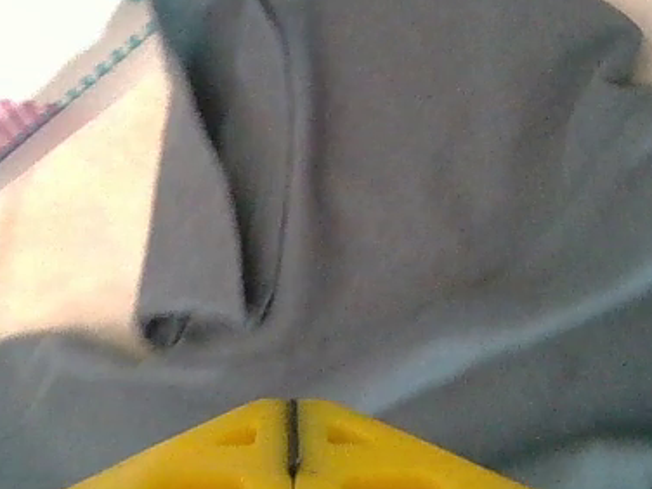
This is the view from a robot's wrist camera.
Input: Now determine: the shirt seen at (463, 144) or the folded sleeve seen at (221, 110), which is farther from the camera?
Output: folded sleeve
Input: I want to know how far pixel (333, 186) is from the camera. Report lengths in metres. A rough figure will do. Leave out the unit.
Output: 0.24
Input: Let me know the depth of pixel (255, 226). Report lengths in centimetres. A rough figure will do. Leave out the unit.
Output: 26
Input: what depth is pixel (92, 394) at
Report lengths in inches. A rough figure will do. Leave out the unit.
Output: 12
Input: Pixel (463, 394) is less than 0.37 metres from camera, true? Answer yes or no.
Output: yes
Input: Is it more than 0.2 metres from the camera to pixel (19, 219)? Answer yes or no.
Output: yes
